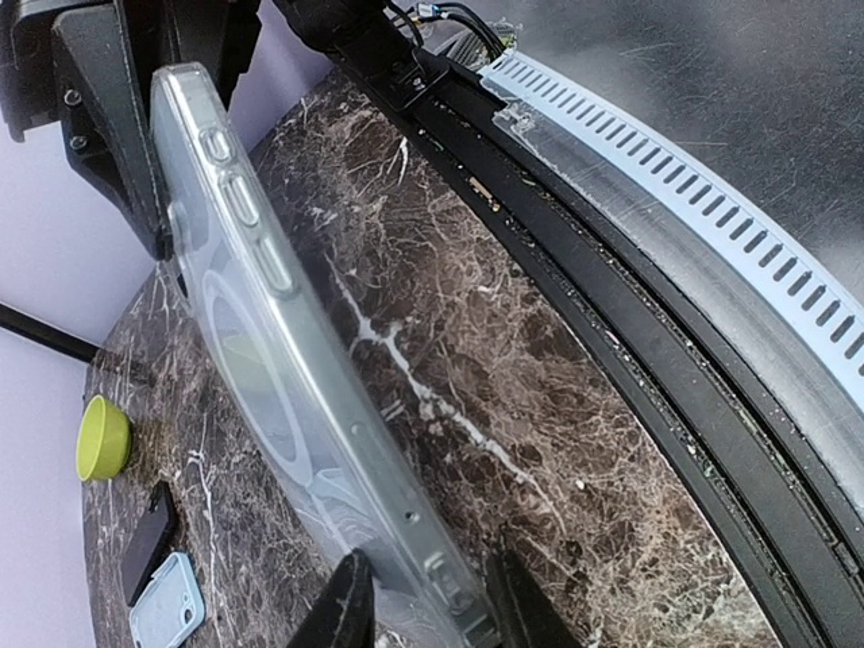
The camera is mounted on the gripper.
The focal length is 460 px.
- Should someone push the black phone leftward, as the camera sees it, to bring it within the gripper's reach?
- No
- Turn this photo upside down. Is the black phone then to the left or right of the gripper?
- Right
